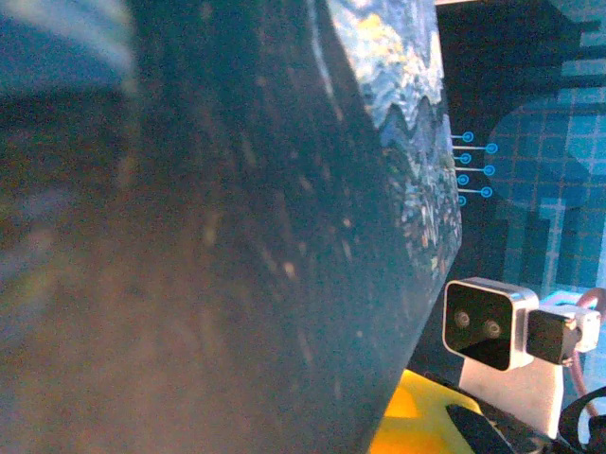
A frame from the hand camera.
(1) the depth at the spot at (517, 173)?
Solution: 60.1 centimetres, roughly.
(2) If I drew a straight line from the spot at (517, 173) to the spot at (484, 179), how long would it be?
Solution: roughly 5.0 centimetres
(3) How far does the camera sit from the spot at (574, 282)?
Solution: The spot at (574, 282) sits about 57.0 centimetres away.
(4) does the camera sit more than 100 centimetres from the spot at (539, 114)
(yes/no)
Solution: no
